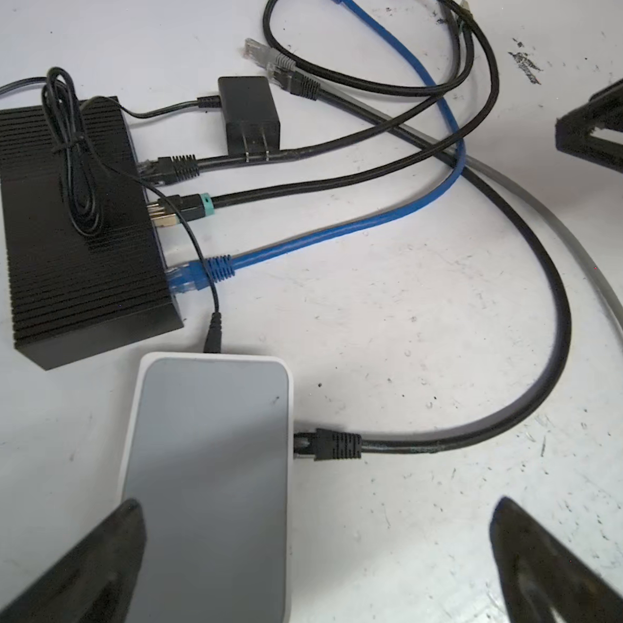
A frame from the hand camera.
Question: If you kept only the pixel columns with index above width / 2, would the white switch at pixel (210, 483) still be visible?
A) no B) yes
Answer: A

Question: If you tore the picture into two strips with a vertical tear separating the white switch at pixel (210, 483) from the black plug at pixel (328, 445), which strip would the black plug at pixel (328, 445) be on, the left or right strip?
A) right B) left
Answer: A

